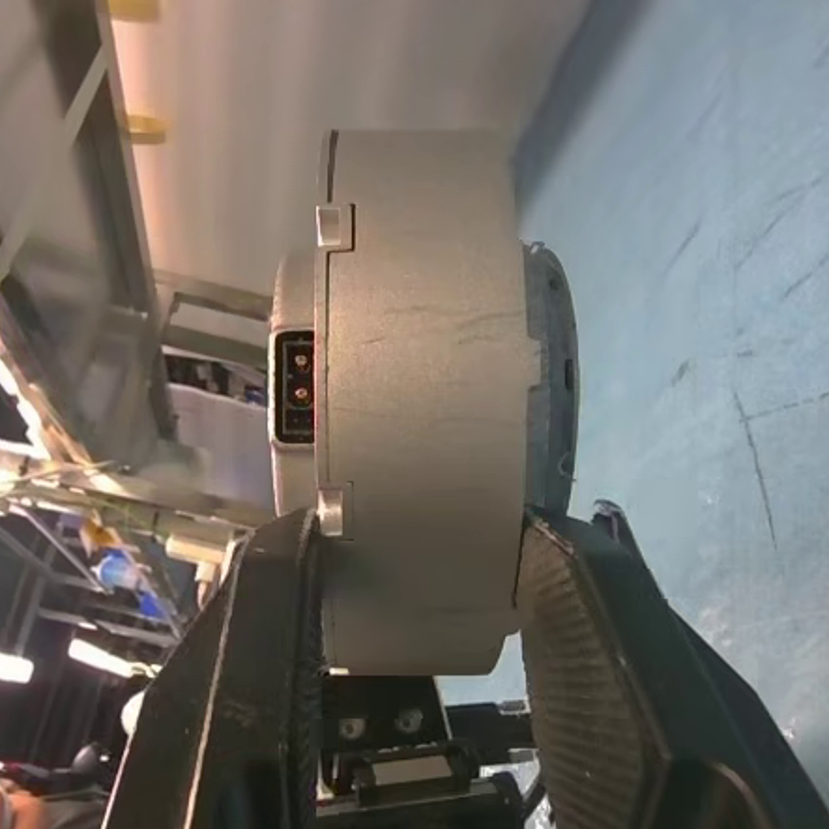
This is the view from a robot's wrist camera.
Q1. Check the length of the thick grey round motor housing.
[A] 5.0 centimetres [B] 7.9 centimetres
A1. B

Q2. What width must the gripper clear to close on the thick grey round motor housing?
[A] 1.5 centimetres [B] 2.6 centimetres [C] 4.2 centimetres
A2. C

